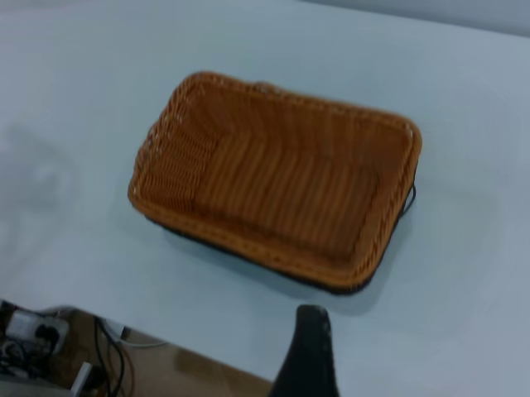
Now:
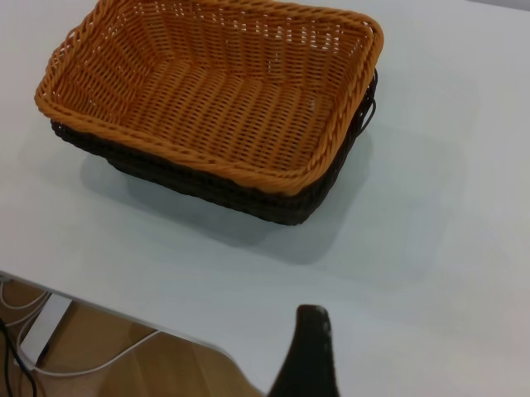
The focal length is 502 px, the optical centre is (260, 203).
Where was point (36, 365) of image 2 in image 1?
[121, 337]
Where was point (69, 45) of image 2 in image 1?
[149, 141]
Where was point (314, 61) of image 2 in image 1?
[359, 147]
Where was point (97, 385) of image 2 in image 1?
[173, 355]
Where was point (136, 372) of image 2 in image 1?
hidden
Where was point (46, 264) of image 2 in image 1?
[142, 316]
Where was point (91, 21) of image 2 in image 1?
[165, 116]
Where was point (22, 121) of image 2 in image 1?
[110, 183]
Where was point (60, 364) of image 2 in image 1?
[141, 336]
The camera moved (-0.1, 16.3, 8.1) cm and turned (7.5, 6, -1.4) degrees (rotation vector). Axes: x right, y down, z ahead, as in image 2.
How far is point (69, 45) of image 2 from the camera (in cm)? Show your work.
Same point in image 1: (149, 141)
Lens distortion: small
Corrected for the turn = (149, 141) rotated by (-7.5, -6, 1.4) degrees = (94, 203)
Shift in y = 203 − 45 = 158 px
Pixels from centre = 203 − 203 = 0 px
Depth = (focal length × move down − pixels from centre × move ahead) ÷ shift = (502 × 16.3 − 0 × 8.1) ÷ 158 = (8182.6 − 0) ÷ 158 = 8182.6 ÷ 158 = 51.8 cm
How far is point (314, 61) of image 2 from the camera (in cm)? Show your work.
Same point in image 1: (359, 147)
Lens distortion: small
Corrected for the turn = (359, 147) rotated by (-7.5, -6, 1.4) degrees = (305, 215)
Shift in y = 215 − 61 = 154 px
Pixels from centre = 215 − 203 = 12 px
Depth = (focal length × move down − pixels from centre × move ahead) ÷ shift = (502 × 16.3 − 12 × 8.1) ÷ 154 = (8182.6 − 97.2) ÷ 154 = 8085.4 ÷ 154 = 52.5 cm
